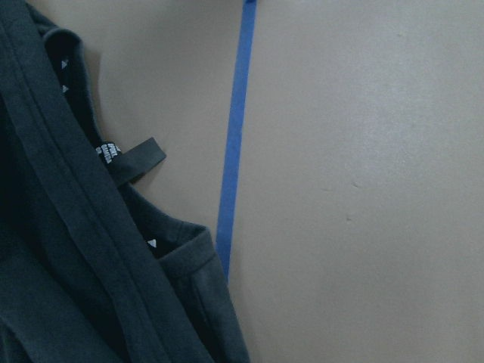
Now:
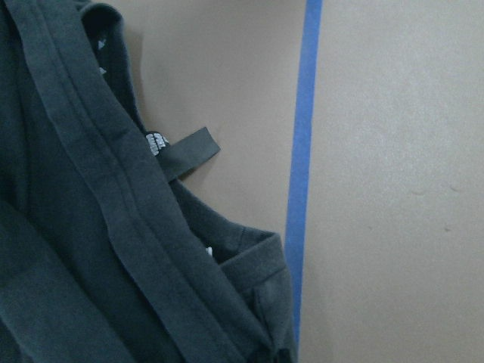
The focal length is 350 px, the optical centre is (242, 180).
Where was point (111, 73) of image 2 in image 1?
[73, 90]
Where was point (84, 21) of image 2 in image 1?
[46, 46]
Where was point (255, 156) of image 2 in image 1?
[194, 161]
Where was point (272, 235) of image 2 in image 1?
[204, 230]
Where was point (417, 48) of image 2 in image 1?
[333, 63]
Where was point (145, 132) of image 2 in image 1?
[100, 143]
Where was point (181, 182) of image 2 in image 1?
[132, 185]
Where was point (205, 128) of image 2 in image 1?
[152, 138]
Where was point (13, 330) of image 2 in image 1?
out of view
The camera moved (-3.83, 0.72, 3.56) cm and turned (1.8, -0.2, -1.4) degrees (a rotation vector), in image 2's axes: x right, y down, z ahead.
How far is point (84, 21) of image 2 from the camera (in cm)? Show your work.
In image 1: (46, 46)
Lens distortion: small
Corrected for the turn = (46, 46) rotated by (-1.8, 0.2, 1.4) degrees = (53, 54)
Shift in y = 54 - 21 = 33 px
Pixels from centre = 54 - 180 = -126 px
Depth = (focal length · move down - pixels from centre · move ahead) / shift = (350 · 0.72 - (-126) · 3.56) / 33 = (252 - (-448.56)) / 33 = 700.56 / 33 = 21.2 cm
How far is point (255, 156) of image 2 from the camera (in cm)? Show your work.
In image 1: (194, 161)
Lens distortion: small
Corrected for the turn = (194, 161) rotated by (-1.8, 0.2, 1.4) degrees = (196, 171)
Shift in x = 196 - 255 = -59 px
Pixels from centre = 196 - 242 = -46 px
Depth = (focal length · move right - pixels from centre · move ahead) / shift = (350 · (-3.83) - (-46) · 3.56) / (-59) = (-1340.5 - (-163.76)) / (-59) = -1176.74 / (-59) = 19.9 cm
